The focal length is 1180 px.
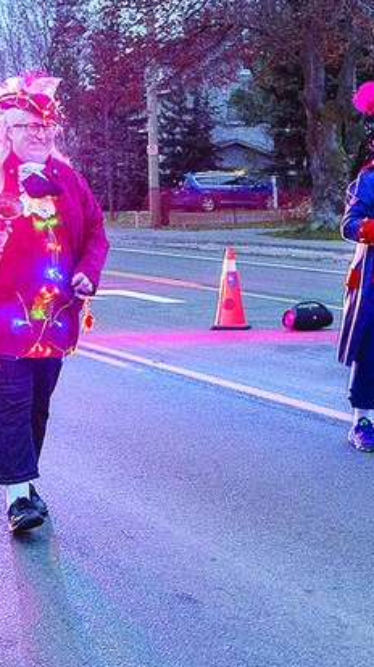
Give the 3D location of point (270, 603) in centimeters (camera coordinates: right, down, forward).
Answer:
(29, 94, 415)

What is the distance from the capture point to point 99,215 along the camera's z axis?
17.0 ft

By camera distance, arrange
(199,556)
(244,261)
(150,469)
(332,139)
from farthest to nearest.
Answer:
1. (332,139)
2. (244,261)
3. (150,469)
4. (199,556)

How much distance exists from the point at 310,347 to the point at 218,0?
17.3 metres

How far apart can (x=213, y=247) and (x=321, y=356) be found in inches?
659

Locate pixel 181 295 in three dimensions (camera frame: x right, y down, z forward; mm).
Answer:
(-69, -467, 14562)

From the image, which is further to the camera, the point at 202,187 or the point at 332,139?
the point at 202,187

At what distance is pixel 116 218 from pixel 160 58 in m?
17.0

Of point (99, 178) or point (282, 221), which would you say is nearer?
point (282, 221)

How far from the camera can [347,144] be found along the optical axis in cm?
3024

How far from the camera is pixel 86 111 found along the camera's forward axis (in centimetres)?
4461

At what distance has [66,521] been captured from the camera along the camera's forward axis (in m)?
5.18

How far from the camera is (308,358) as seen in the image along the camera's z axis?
30.7 ft

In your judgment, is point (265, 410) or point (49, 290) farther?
point (265, 410)

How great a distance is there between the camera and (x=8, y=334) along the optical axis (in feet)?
15.9

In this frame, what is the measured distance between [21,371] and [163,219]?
31.9 meters

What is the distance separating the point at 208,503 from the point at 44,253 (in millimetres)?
1369

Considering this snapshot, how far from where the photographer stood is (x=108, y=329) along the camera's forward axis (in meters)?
11.4

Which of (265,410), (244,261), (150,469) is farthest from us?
(244,261)

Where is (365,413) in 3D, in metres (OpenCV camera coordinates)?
(0.95, 0.42, 6.30)

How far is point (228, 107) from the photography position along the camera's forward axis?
59.8 meters

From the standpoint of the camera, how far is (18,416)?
4.93m

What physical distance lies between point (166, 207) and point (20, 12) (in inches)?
495
